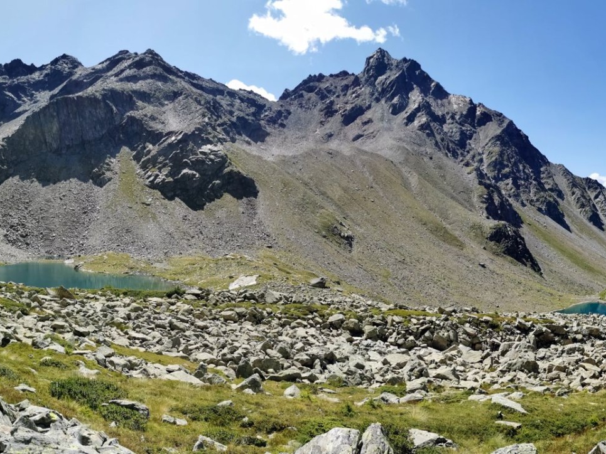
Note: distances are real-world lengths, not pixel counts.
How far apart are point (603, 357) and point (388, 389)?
62.6 feet

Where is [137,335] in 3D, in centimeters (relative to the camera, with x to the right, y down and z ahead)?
(-1246, 839, 3862)

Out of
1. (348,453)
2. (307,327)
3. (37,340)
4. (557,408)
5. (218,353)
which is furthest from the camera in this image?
(307,327)

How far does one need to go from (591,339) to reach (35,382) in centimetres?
4868

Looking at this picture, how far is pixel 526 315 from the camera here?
65409 mm

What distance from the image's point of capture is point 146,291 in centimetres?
6268

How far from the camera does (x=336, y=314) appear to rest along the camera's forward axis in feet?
167

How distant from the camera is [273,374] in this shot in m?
31.3

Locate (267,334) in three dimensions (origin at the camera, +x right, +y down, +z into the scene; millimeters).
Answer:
(-3072, 9809, 44295)

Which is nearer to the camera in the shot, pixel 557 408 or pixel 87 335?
pixel 557 408

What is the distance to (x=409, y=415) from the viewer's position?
2229 centimetres

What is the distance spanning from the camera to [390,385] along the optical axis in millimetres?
31241

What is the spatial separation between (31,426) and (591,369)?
111ft

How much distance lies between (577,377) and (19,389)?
1281 inches

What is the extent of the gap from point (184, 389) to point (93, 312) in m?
23.9

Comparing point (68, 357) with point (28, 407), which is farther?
point (68, 357)

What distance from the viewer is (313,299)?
6665cm

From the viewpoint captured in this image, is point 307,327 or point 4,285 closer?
point 307,327

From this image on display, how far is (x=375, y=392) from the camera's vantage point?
29.4 m

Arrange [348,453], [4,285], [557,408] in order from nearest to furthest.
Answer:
[348,453] < [557,408] < [4,285]

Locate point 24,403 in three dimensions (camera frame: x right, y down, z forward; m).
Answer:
(-8.60, 5.53, 16.14)

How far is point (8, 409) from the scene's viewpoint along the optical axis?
14.9m

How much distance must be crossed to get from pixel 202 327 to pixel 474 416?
28654 millimetres
